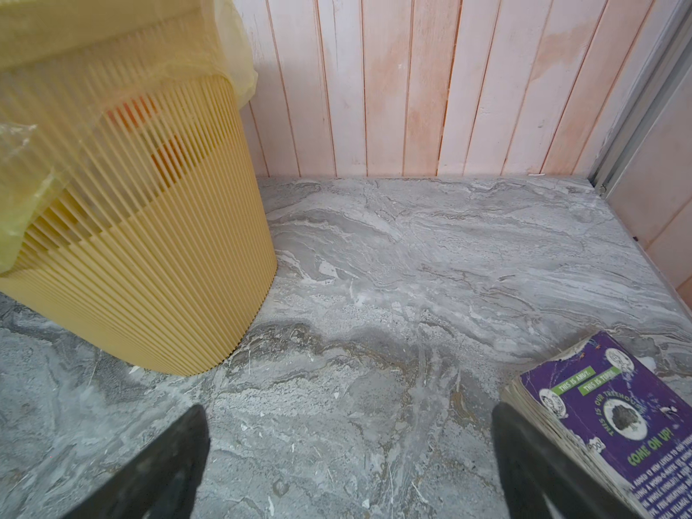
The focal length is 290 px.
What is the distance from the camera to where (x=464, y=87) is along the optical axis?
18.31 inches

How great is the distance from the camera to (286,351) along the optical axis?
1.105 feet

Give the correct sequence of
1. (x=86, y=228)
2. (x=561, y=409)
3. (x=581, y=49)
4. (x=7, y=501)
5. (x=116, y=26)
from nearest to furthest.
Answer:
1. (x=116, y=26)
2. (x=86, y=228)
3. (x=561, y=409)
4. (x=7, y=501)
5. (x=581, y=49)

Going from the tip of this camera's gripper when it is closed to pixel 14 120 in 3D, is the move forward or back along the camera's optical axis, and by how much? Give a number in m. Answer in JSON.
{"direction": "forward", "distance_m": 0.031}

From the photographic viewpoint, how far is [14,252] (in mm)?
155

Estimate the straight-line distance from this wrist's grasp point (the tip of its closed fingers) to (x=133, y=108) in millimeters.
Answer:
197

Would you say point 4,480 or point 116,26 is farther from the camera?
point 4,480

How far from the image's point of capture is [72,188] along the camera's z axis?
6.20 inches

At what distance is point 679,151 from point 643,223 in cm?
10.2

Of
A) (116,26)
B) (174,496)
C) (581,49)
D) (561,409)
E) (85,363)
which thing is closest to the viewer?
(174,496)

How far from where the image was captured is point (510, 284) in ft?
1.201

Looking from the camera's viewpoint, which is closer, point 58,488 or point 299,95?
point 58,488

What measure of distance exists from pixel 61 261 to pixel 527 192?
1.890 ft

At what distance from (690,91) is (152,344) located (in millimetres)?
701

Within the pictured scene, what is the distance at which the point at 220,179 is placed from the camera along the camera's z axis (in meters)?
0.257

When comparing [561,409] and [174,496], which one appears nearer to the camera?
[174,496]

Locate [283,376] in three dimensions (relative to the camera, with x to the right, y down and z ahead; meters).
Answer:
(-0.068, 0.118, 0.318)

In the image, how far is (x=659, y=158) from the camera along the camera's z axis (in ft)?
1.388

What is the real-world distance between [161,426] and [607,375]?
431 millimetres

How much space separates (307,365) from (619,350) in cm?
31.3

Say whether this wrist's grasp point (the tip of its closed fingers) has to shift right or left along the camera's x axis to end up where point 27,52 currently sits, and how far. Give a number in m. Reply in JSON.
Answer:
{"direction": "left", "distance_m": 0.133}

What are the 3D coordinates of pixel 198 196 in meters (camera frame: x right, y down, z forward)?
(-0.120, -0.048, 0.236)

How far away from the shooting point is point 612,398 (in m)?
0.252

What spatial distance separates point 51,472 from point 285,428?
8.77 inches

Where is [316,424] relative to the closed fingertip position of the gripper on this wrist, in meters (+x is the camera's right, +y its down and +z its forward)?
(-0.028, 0.101, 0.190)

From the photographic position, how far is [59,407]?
1.047 ft

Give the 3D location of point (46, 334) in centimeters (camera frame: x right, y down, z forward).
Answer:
(-39.4, 9.2, 38.4)
